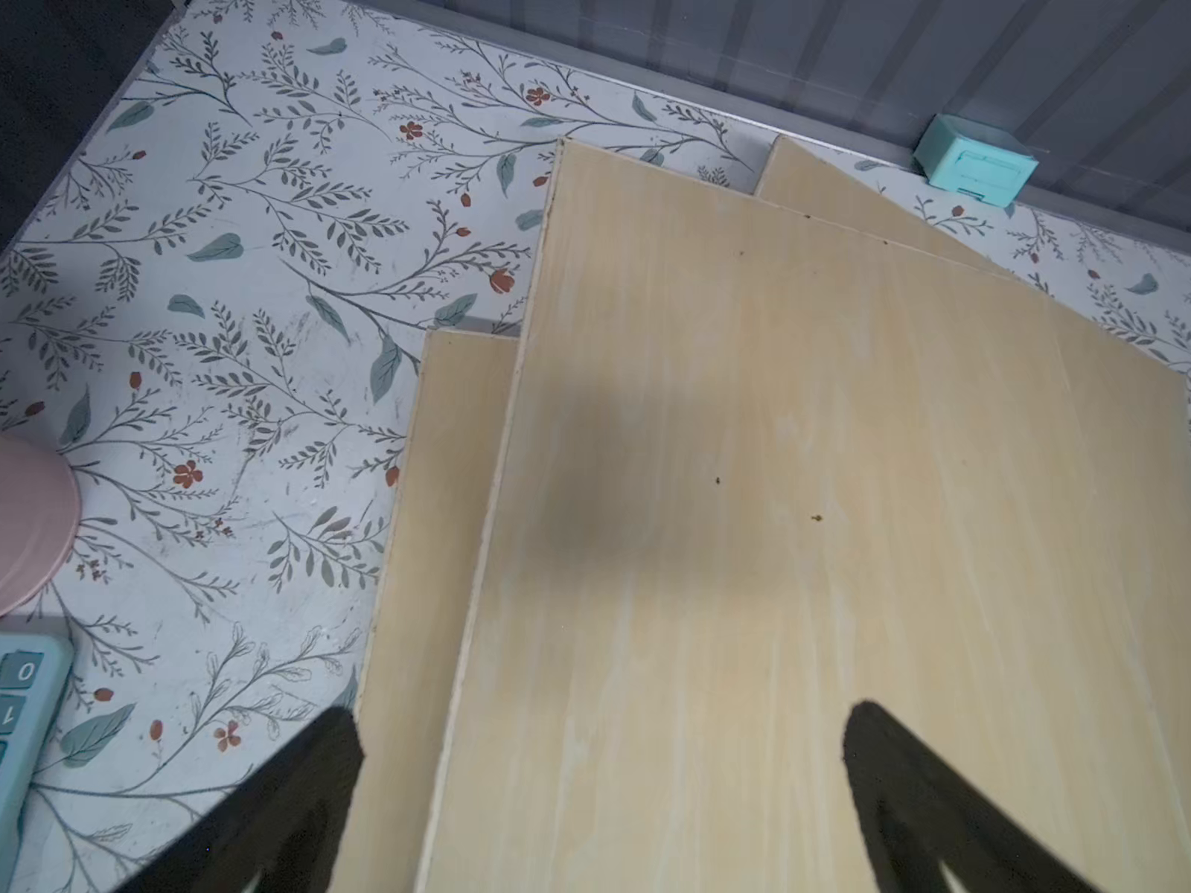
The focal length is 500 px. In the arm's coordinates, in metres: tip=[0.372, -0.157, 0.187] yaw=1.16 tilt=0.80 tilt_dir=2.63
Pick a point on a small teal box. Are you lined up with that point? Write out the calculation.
Small teal box: pixel (975, 161)
Where the gripper would land if lowered straight down: (574, 684)
Error right in the image ≈ 0.273 m
Error up in the image ≈ 0.299 m
Image right, in the arm's axes = (cos(yaw), sin(yaw)) = (cos(1.16), sin(1.16)) = (0.399, 0.917)
Image up, in the arm's axes = (-sin(yaw), cos(yaw)) = (-0.917, 0.399)
Move = error right * image right + error up * image up = 0.273 * (0.399, 0.917) + 0.299 * (-0.917, 0.399) = (-0.165, 0.370) m
New position = tip + move = (0.372, -0.157) + (-0.165, 0.370) = (0.207, 0.213) m
Length of the move = sqrt((-0.165)^2 + 0.370^2) = 0.405 m
Lined up (within 0.02 m)? 0.405 >= 0.02, so no
